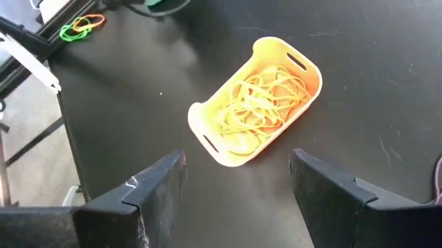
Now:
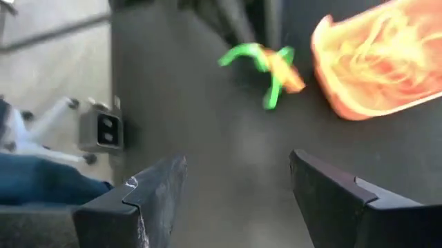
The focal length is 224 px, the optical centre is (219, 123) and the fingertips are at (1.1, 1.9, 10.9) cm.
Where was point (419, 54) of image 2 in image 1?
[269, 101]
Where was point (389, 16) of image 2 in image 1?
[237, 84]
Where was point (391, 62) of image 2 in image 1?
[254, 112]
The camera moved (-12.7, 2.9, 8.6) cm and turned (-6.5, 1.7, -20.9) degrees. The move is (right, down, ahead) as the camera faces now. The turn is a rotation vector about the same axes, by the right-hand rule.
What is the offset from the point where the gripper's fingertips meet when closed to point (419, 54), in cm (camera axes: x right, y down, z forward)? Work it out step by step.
Same point in image 1: (269, 101)
Lens distortion: small
Corrected for the turn = (269, 101) rotated by (6.5, -1.7, 20.9) degrees = (272, 94)
Shift in x = 272 − 419 = -147 px
Pixels from centre = 272 − 219 = 53 px
Depth = (focal length × move right − pixels from centre × move ahead) / shift = (224 × (-12.7) − 53 × 8.6) / (-147) = (-2844.8 − 455.8) / (-147) = -3300.6 / (-147) = 22.5 cm
Right of the camera ≈ 20.4 cm
Down from the camera ≈ -7.0 cm
Offset = (right, down, depth) − fingertips = (20.4, -7.0, 22.5) − (1.1, 1.9, 10.9) = (19.3, -8.9, 11.6) cm
Would the fingertips close on that exact spot? no
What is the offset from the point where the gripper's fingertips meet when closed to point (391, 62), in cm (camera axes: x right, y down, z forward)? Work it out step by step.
Same point in image 1: (254, 112)
Lens distortion: small
Corrected for the turn = (254, 112) rotated by (6.5, -1.7, 20.9) degrees = (254, 99)
Shift in x = 254 − 391 = -137 px
Pixels from centre = 254 − 219 = 35 px
Depth = (focal length × move right − pixels from centre × move ahead) / shift = (224 × (-12.7) − 35 × 8.6) / (-137) = (-2844.8 − 301) / (-137) = -3145.8 / (-137) = 23.0 cm
Right of the camera ≈ 18.0 cm
Down from the camera ≈ -6.3 cm
Offset = (right, down, depth) − fingertips = (18.0, -6.3, 23.0) − (1.1, 1.9, 10.9) = (16.9, -8.2, 12.1) cm
Would the fingertips close on that exact spot? no
